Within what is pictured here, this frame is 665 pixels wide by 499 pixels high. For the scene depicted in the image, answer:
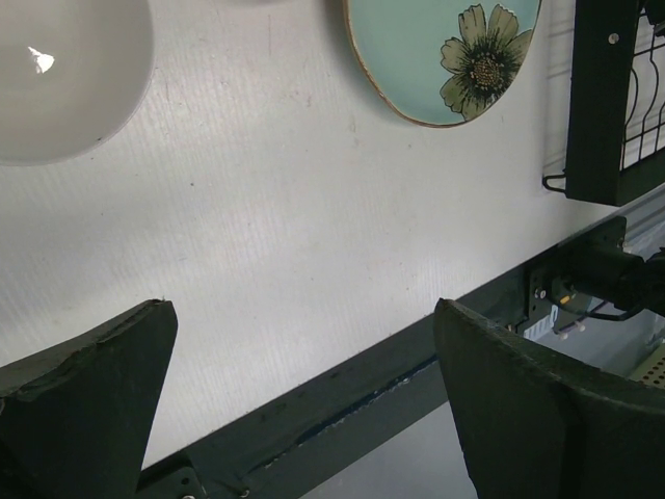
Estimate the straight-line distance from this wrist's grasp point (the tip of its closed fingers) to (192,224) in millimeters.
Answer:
177

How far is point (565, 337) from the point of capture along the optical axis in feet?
2.055

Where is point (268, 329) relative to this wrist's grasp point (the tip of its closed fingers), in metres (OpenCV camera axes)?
(-0.041, 0.043, 0.209)

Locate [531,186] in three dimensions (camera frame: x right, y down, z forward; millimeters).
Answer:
(210, -67, 489)

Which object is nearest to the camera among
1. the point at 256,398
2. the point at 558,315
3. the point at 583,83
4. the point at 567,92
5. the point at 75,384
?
the point at 75,384

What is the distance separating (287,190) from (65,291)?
161mm

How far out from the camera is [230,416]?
36.2 cm

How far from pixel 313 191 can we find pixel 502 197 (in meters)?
0.225

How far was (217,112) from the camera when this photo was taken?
28.8 cm

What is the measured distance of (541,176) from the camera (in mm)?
495

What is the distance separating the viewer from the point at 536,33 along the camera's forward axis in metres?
0.425

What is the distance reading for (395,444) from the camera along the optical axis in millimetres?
492

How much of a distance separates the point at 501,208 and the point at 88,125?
392mm

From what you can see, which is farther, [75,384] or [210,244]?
[210,244]

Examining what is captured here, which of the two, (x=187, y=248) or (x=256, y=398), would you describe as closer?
(x=187, y=248)

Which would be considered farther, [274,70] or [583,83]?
[583,83]

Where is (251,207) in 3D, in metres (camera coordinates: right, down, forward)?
(-0.058, -0.030, 0.320)

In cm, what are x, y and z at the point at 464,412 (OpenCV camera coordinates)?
(3.5, 4.3, 12.0)

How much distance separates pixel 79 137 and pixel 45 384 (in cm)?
15.8

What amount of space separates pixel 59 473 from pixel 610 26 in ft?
1.552

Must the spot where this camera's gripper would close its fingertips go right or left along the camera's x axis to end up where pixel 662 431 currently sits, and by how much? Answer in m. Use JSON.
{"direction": "right", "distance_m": 0.049}

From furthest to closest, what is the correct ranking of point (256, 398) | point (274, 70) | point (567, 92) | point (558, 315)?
point (558, 315)
point (567, 92)
point (256, 398)
point (274, 70)

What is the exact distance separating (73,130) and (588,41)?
41.6 cm

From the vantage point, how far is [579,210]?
1.817 feet

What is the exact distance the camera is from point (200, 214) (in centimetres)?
30.1

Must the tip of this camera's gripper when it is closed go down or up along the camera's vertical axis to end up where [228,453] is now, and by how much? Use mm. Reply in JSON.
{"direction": "down", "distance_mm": 152}

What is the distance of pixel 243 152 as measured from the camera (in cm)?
30.5
